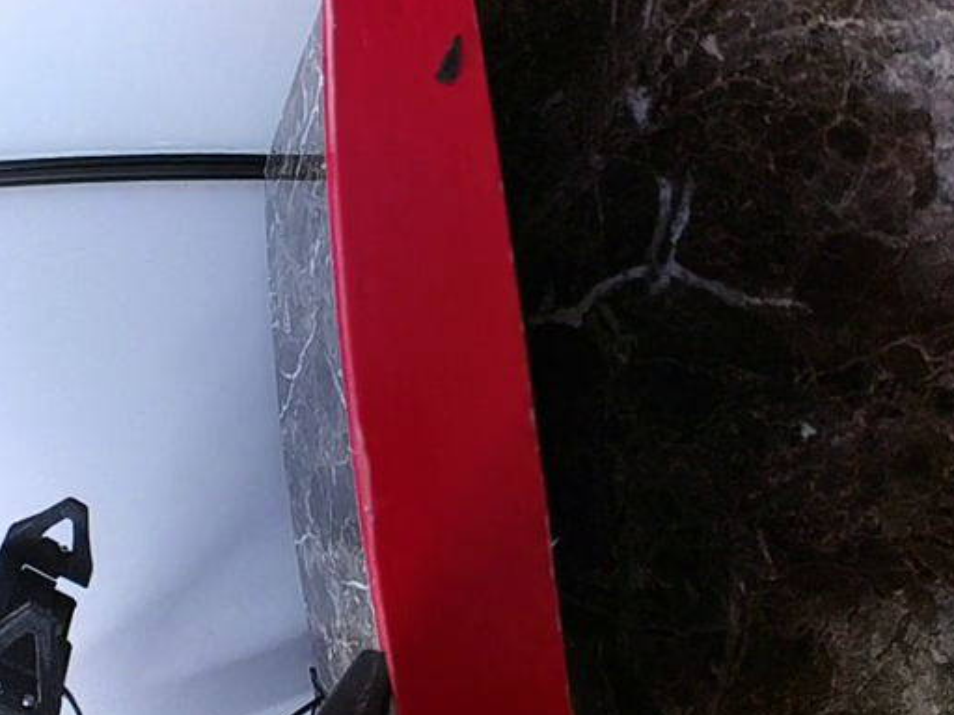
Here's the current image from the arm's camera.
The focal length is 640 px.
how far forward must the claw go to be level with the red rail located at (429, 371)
8 mm
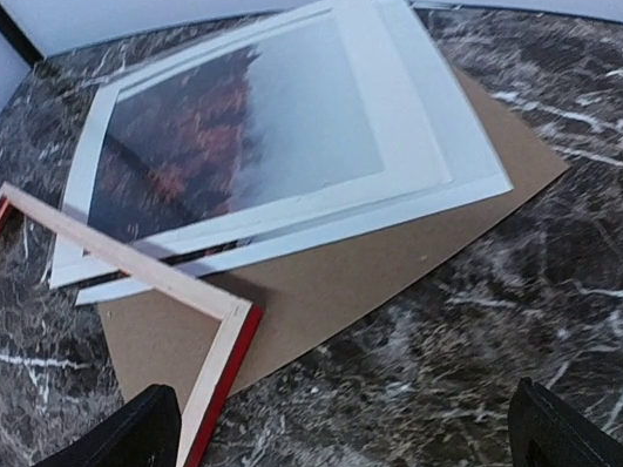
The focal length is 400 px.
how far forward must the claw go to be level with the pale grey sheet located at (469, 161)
234 mm
